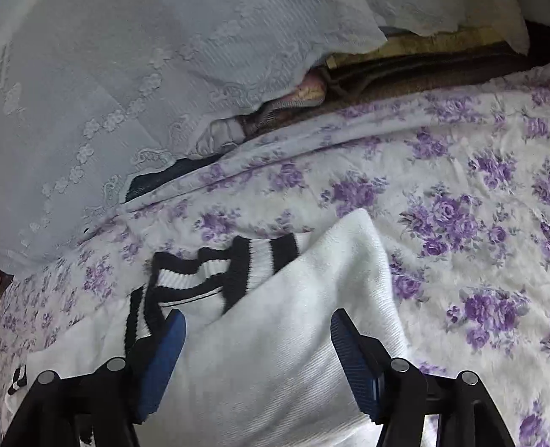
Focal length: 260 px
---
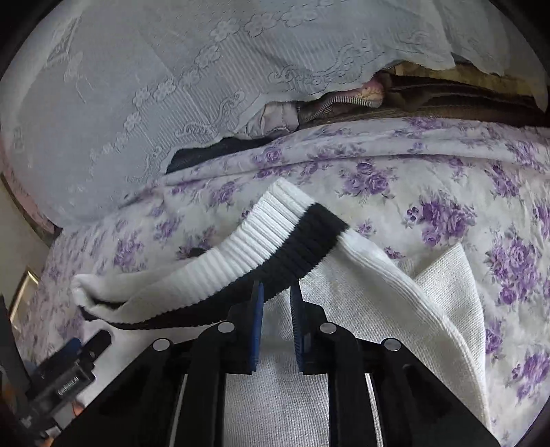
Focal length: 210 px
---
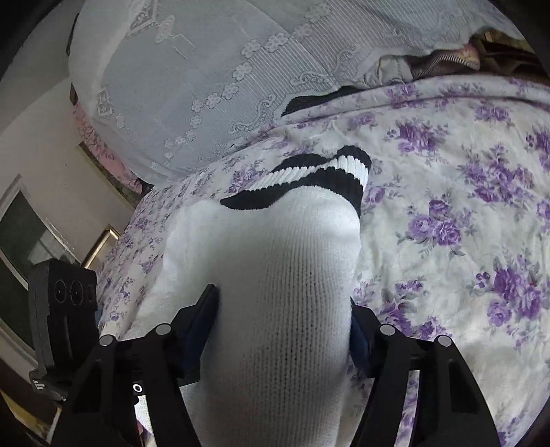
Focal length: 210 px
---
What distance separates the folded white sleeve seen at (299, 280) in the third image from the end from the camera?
7.7 inches
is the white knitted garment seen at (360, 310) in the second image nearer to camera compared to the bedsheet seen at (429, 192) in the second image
yes
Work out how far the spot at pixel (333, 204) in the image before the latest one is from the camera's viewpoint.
7.1 inches
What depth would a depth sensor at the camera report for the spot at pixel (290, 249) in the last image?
3.7 inches
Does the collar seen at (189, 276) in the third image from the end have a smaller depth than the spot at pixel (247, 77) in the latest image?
yes
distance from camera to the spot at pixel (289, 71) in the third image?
13.5 inches
